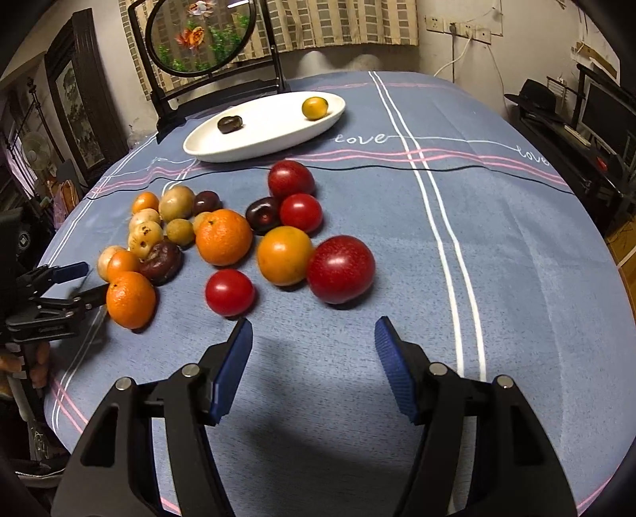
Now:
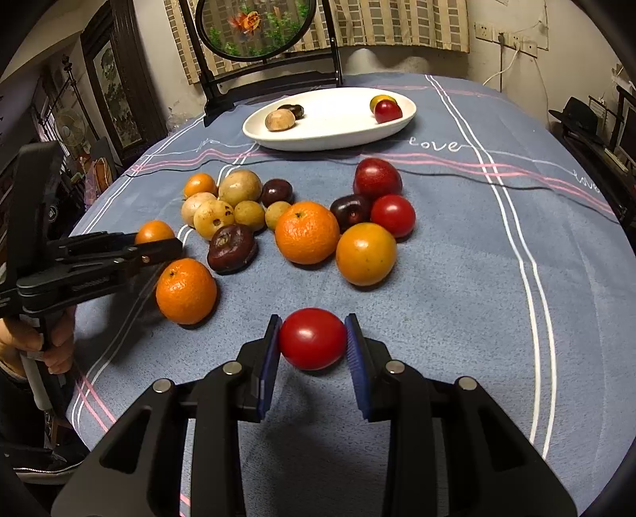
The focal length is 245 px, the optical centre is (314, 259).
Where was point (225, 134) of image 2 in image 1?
[173, 150]
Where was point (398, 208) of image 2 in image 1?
[303, 205]
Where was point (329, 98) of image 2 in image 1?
[266, 105]
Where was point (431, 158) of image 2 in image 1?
[354, 152]
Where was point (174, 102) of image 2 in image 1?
[134, 119]
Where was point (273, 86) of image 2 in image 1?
[223, 97]
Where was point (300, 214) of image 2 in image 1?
[213, 221]
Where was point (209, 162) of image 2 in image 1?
[155, 180]
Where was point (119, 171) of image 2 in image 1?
[84, 192]
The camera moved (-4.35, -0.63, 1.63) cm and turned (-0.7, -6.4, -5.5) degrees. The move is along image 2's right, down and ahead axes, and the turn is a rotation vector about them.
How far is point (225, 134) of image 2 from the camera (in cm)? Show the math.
In image 1: (173, 150)
Lens distortion: too large to triangulate
Depth ~ 40.1 cm
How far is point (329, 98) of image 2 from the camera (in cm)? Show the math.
In image 1: (266, 105)
Lens distortion: too large to triangulate
Depth ~ 38.1 cm
